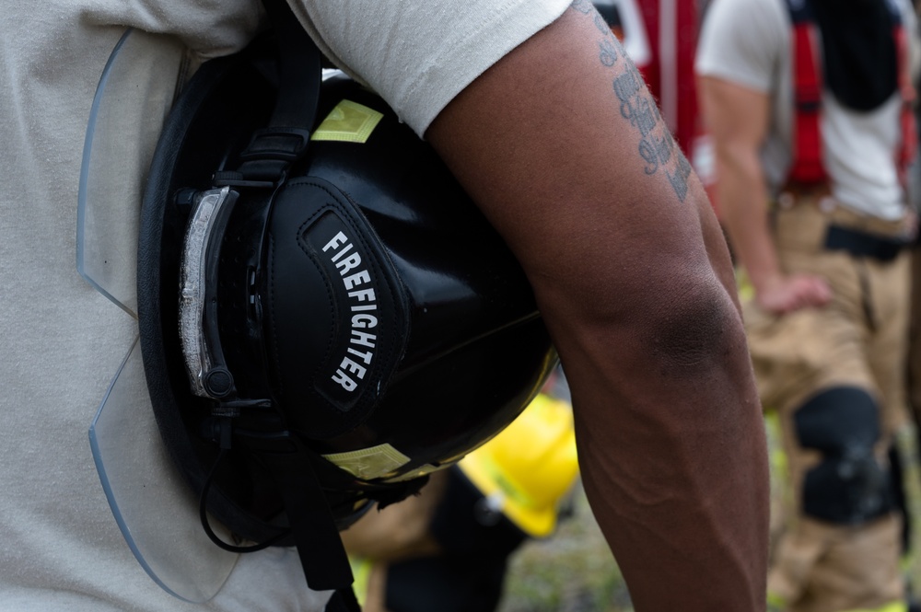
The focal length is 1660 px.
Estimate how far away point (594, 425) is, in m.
0.985
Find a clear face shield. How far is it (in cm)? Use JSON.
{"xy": [114, 274], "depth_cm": 94.9}
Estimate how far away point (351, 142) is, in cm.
98.5
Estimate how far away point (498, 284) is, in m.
0.982
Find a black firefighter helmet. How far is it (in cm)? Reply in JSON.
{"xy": [318, 305], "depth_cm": 94.6}
